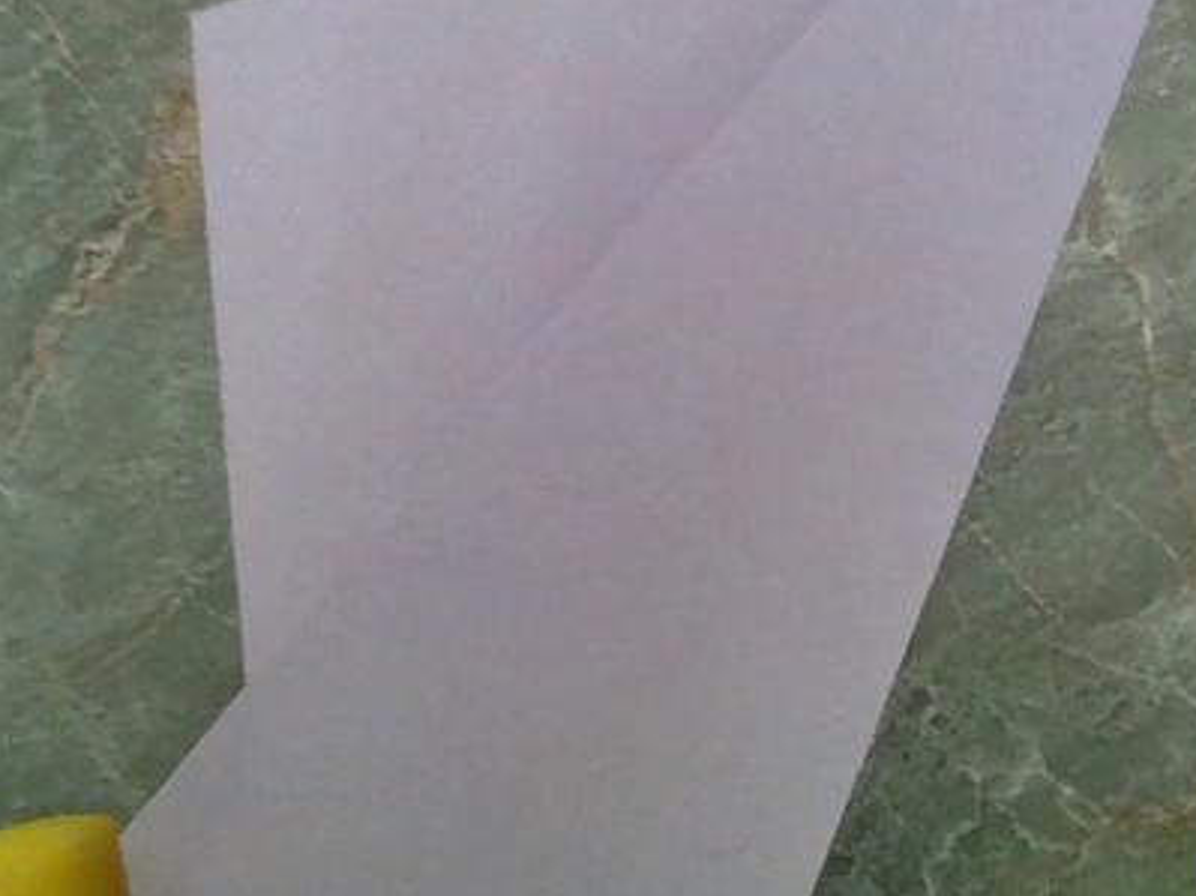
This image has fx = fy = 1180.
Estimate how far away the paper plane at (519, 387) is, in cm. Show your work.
Real span ≈ 7.4 cm
Endpoints: (210, 270), (941, 547)
Span in pixels = sqrt((941 - 210)^2 + (547 - 270)^2) = 782 px
Depth = focal length * real span / span in pixels = 1180 * 7.4 / 782 = 11.2 cm
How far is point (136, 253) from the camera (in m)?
0.11
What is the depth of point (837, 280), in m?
0.11
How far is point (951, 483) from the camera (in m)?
0.11
